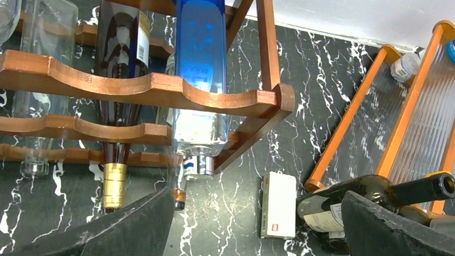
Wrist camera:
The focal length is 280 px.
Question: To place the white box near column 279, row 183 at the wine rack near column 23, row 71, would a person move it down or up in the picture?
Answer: up

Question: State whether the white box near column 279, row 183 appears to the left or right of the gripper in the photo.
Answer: right

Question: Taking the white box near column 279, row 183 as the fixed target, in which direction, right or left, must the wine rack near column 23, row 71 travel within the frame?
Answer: right

